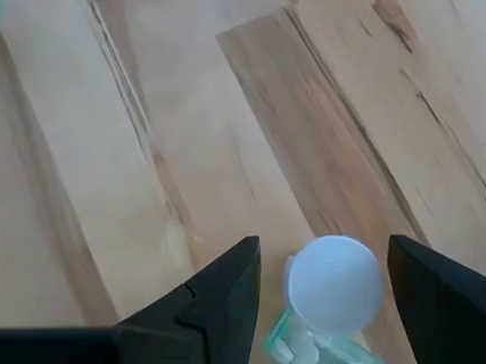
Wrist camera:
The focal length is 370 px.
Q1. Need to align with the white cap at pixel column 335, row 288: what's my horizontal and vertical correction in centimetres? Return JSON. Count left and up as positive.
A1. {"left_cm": -0.1, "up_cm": -0.7}

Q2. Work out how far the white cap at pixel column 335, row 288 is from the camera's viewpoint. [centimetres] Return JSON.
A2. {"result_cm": 10.3}

